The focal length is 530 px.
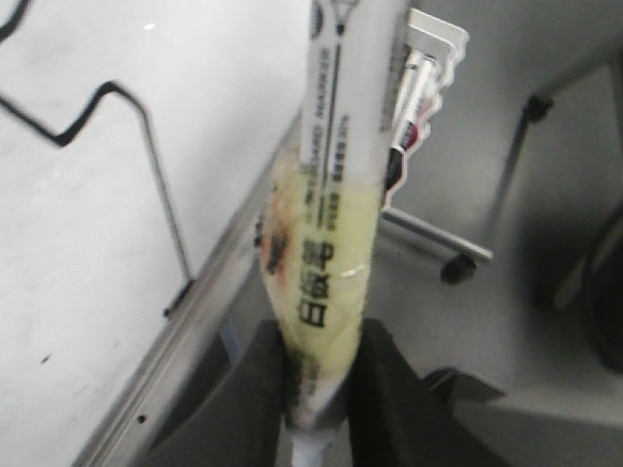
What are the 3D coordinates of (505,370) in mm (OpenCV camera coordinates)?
(392, 275, 1075)

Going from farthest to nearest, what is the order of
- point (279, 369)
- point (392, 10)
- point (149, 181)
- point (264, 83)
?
point (264, 83) > point (149, 181) > point (279, 369) > point (392, 10)

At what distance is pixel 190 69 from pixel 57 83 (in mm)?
49

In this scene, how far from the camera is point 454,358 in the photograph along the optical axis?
1.085 metres

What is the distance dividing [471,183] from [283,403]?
1206 millimetres

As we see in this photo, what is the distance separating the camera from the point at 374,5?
67 mm

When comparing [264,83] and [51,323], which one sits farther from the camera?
[264,83]

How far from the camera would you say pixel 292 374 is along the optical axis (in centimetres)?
9.8

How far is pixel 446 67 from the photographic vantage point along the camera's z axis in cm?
48.1

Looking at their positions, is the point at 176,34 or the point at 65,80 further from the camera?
the point at 176,34

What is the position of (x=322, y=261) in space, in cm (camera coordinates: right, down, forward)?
(0.2, 0.4, 8.5)

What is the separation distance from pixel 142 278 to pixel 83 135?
0.051 meters

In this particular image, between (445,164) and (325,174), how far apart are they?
121.4 cm

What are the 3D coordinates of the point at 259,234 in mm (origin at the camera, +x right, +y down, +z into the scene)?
(-10, 0, 105)

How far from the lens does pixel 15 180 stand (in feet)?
0.512

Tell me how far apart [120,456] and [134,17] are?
5.79 inches

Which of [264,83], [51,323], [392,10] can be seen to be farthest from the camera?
[264,83]

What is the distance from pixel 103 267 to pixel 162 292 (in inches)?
0.91

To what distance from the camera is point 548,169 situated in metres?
1.268

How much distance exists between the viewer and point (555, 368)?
107.0 cm

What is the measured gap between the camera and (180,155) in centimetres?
19.3

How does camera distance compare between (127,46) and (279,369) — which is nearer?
(279,369)

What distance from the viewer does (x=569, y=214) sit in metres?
1.227
